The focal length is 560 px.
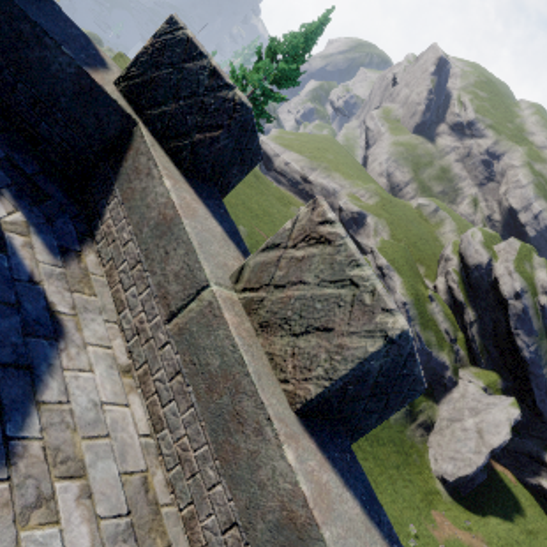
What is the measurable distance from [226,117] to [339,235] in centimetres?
188

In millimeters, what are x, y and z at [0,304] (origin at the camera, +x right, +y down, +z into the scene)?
(-2012, 215, 4158)

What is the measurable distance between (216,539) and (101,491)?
832 millimetres

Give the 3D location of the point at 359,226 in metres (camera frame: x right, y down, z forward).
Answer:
(9.45, -5.37, 62.48)

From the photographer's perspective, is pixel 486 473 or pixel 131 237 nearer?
pixel 131 237

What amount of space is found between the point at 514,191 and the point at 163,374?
79.1 meters

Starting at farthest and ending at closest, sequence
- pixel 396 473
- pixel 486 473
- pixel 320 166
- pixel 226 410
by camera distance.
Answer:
pixel 320 166 → pixel 486 473 → pixel 396 473 → pixel 226 410

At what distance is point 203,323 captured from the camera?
4.43 m

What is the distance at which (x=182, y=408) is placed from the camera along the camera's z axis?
4360mm

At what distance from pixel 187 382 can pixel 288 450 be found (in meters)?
1.03

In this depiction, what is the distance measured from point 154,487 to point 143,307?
1469 mm

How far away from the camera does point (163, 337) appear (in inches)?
184

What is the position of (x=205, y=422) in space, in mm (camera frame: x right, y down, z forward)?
(-498, 1073, 4182)

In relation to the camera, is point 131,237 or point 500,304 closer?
point 131,237

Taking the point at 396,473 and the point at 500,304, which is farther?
the point at 500,304

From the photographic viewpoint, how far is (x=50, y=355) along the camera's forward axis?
13.8ft

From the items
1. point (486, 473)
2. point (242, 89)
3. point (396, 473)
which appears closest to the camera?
point (242, 89)

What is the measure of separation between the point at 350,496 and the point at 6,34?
5.22 meters

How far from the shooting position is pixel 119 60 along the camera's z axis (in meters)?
52.6

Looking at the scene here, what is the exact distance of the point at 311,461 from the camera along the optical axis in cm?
389

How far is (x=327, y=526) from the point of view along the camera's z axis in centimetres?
354

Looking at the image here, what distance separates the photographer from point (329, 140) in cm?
7677

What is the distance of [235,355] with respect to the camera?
4.16 metres
